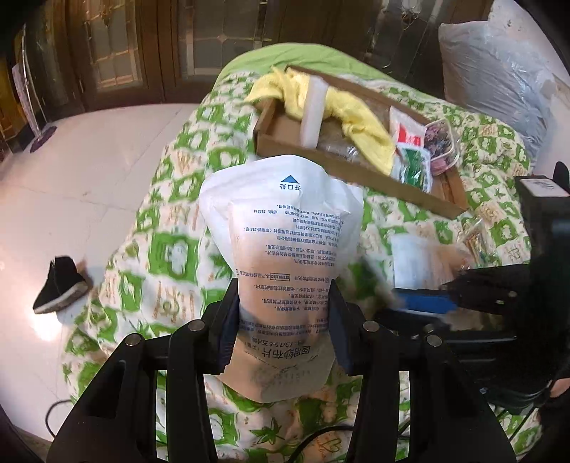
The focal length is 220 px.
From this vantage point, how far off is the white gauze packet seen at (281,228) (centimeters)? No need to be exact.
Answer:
Estimated at 9 cm.
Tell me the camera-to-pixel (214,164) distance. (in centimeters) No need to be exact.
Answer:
Depth: 21 cm.
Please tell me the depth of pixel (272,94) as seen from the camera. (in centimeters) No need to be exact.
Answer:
Its depth is about 23 cm.
